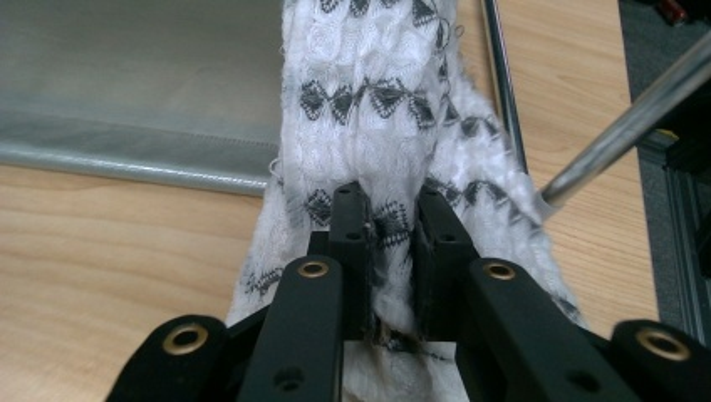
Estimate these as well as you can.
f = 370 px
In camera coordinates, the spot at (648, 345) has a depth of 5.4 centimetres.
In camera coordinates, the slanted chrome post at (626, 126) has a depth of 11.2 centimetres.
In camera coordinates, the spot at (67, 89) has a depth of 18.4 centimetres.
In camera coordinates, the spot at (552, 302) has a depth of 6.1 centimetres.
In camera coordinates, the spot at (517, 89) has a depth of 22.1 centimetres.
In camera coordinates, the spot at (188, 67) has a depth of 20.0 centimetres.
